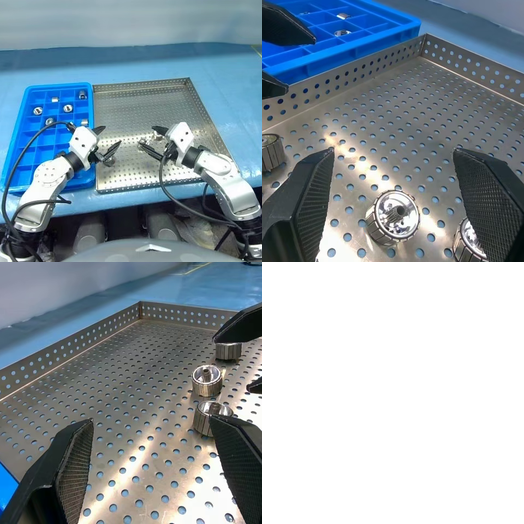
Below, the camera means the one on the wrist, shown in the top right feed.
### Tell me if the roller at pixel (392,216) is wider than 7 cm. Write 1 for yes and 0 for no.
0

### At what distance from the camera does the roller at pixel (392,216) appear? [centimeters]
16

